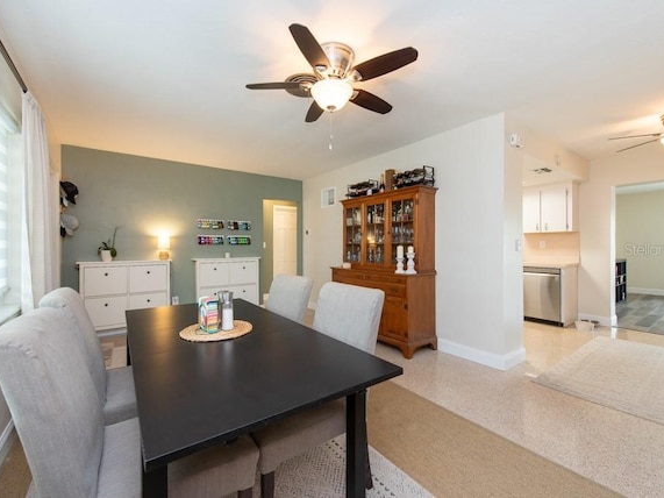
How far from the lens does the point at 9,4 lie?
5.11ft

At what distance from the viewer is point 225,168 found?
4.88 metres

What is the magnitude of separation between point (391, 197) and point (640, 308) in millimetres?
5339

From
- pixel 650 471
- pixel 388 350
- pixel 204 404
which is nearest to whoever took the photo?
pixel 204 404

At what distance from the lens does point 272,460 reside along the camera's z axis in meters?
1.17

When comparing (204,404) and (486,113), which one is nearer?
(204,404)

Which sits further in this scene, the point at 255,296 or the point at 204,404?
the point at 255,296

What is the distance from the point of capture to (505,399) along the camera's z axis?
2419 mm

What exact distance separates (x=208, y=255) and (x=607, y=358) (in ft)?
16.7

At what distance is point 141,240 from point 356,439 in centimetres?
423

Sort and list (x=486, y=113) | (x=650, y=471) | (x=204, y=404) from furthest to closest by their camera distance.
(x=486, y=113) → (x=650, y=471) → (x=204, y=404)

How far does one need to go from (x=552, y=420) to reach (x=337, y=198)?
3.77 metres

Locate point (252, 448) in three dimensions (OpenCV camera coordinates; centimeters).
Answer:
(-29, 72, 111)

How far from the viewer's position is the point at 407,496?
1483 mm

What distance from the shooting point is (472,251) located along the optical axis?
126 inches

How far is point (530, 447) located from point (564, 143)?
3596mm

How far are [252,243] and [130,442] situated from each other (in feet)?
13.9

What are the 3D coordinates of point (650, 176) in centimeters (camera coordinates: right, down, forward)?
(410, -94, 413)

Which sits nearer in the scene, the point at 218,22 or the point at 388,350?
the point at 218,22

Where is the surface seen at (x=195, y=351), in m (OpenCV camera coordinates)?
(-0.63, 0.47, 1.40)

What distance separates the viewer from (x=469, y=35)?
6.10 feet

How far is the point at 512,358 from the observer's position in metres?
3.06

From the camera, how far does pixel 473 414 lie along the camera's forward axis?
2195mm
